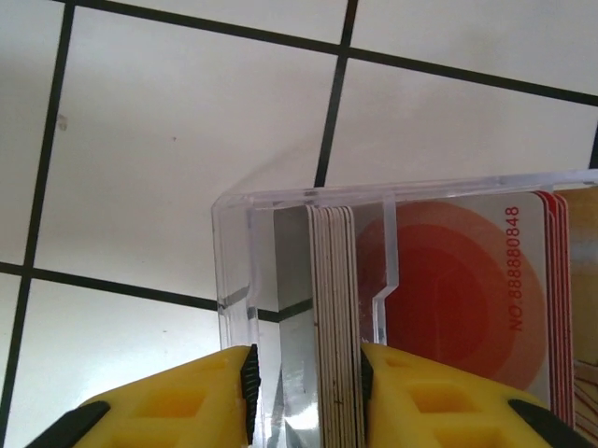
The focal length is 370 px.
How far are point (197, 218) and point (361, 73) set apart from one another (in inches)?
3.14

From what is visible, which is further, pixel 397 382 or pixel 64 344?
pixel 64 344

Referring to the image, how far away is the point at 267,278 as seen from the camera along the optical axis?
0.443 feet

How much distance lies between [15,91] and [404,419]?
16.1cm

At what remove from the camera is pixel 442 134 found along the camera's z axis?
0.135 m

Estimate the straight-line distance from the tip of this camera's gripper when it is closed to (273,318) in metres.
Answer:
0.044

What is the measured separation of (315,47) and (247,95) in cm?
3.0

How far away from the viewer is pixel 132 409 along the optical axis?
0.062 meters

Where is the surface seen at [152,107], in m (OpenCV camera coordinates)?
(-0.053, -0.044, 0.133)

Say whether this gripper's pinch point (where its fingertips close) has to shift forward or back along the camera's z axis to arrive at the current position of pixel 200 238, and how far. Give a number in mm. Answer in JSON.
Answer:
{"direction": "forward", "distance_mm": 42}

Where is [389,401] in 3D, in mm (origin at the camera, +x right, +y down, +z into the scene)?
(16, 31, 65)

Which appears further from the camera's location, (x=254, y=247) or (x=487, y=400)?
(x=254, y=247)

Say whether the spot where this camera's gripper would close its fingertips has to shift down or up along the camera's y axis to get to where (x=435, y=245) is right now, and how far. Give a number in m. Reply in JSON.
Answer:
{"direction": "up", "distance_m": 0.030}

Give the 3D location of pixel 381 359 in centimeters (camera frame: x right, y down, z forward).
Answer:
(1.8, 2.8, 7.9)

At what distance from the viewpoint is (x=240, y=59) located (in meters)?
0.133

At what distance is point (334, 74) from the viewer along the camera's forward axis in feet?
0.438

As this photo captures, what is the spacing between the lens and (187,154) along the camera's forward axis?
134mm

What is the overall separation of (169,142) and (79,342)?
81 millimetres

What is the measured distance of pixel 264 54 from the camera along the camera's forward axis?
0.133 meters

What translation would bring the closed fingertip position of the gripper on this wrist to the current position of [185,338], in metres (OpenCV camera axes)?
(-0.044, 0.007, 0.043)

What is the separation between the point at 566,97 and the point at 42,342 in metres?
0.214

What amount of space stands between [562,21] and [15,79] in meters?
0.200

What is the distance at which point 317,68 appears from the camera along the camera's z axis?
133 mm

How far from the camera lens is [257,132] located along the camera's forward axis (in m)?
0.134

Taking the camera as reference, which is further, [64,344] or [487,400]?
[64,344]
